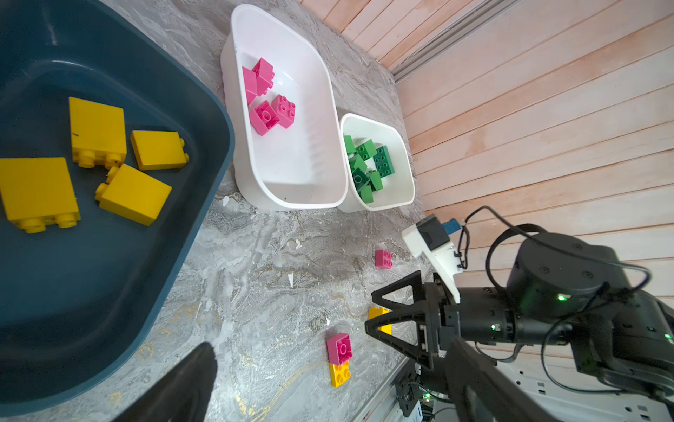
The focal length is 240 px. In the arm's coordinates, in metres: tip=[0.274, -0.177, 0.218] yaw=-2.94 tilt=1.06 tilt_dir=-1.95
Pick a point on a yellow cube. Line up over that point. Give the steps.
Yellow cube: pixel (134, 195)
Where the gripper would land: (179, 329)
Error right in the picture ~ -0.062 m
Error up in the picture ~ 0.100 m
Picture right, in the arm's axes = (cos(yaw), sin(yaw)) = (cos(-2.94), sin(-2.94)) = (-0.980, -0.200)
Picture up, in the arm's axes = (-sin(yaw), cos(yaw)) = (0.200, -0.980)
Move = error right * picture right + error up * picture up = -0.062 * (-0.980, -0.200) + 0.100 * (0.200, -0.980) = (0.081, -0.086) m
Goal = tip + move = (0.274, -0.177) + (0.081, -0.086) = (0.355, -0.263) m
Length of the move = sqrt(0.081**2 + (-0.086)**2) = 0.118 m
Lined up before the move (within 0.02 m)? 0.118 >= 0.02, so no
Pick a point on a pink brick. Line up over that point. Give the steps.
Pink brick: pixel (263, 115)
Where the gripper would land: (179, 329)
Error right in the picture ~ 0.044 m
Error up in the picture ~ 0.250 m
Picture right, in the arm's axes = (cos(yaw), sin(yaw)) = (cos(-2.94), sin(-2.94)) = (-0.980, -0.200)
Picture up, in the arm's axes = (-sin(yaw), cos(yaw)) = (0.200, -0.980)
Move = error right * picture right + error up * picture up = 0.044 * (-0.980, -0.200) + 0.250 * (0.200, -0.980) = (0.007, -0.254) m
Goal = tip + move = (0.274, -0.177) + (0.007, -0.254) = (0.281, -0.431) m
Length of the move = sqrt(0.007**2 + (-0.254)**2) = 0.254 m
Lined up before the move (within 0.02 m)? 0.254 >= 0.02, so no
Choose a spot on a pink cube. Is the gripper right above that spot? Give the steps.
Pink cube: pixel (340, 353)
Where the gripper would land: (179, 329)
Error right in the picture ~ 0.213 m
Error up in the picture ~ -0.040 m
Picture right, in the arm's axes = (cos(yaw), sin(yaw)) = (cos(-2.94), sin(-2.94)) = (-0.980, -0.200)
Picture up, in the arm's axes = (-sin(yaw), cos(yaw)) = (0.200, -0.980)
Move = error right * picture right + error up * picture up = 0.213 * (-0.980, -0.200) + (-0.040) * (0.200, -0.980) = (-0.217, -0.003) m
Goal = tip + move = (0.274, -0.177) + (-0.217, -0.003) = (0.057, -0.180) m
Length of the move = sqrt((-0.217)**2 + (-0.003)**2) = 0.217 m
Lined up (within 0.02 m)? 0.217 >= 0.02, so no
